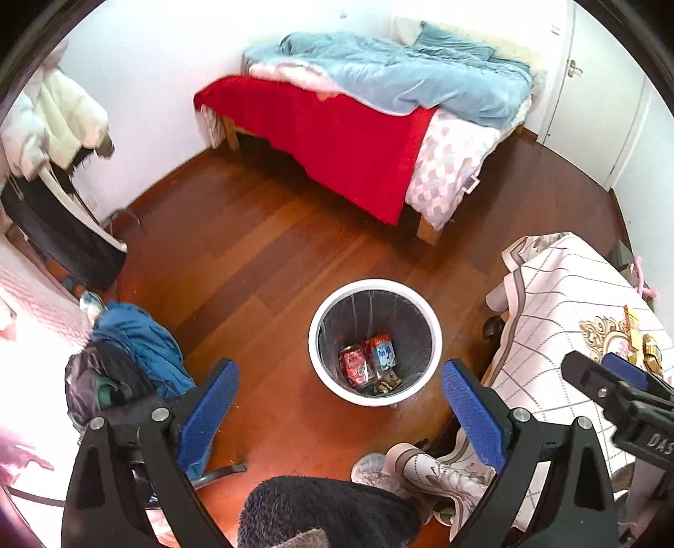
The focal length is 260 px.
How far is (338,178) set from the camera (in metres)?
0.919

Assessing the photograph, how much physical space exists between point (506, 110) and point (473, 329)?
725mm

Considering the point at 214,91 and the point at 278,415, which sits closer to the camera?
the point at 278,415

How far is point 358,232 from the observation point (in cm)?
98.5

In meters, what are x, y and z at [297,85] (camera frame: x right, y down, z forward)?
(-0.154, -0.745, 0.739)

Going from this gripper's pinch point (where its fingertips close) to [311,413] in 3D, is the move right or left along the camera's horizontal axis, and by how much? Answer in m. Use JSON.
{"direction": "left", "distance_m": 0.074}

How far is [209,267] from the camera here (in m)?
0.923

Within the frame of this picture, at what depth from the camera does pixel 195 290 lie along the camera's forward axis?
868mm

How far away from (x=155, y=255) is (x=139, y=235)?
0.264 m

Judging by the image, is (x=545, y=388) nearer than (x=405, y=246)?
Yes

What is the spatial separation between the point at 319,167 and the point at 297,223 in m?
0.245

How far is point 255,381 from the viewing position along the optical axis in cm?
69.4

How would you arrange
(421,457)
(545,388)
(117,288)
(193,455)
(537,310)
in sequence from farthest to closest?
1. (117,288)
2. (537,310)
3. (421,457)
4. (545,388)
5. (193,455)

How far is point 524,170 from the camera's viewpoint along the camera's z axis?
1.308m

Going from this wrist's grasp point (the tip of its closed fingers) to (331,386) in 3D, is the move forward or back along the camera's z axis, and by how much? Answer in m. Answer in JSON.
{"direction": "forward", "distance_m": 0.297}

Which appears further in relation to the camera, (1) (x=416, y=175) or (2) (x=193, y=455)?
(1) (x=416, y=175)

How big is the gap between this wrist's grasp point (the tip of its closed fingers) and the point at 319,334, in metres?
0.372

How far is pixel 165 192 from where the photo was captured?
1.249 meters

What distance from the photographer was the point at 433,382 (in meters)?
0.676

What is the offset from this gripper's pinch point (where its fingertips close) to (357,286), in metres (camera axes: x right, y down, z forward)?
(0.038, -0.034, 0.398)

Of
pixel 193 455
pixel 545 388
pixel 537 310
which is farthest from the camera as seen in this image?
pixel 537 310

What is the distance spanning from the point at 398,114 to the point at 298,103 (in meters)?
0.431

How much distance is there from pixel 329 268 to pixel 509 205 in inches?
39.64

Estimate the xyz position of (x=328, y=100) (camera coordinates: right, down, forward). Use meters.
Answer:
(-0.035, -0.630, 0.709)

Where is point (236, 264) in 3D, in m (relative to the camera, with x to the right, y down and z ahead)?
(-0.391, -0.083, 0.927)

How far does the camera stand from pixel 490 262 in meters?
0.897

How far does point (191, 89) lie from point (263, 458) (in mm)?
1829
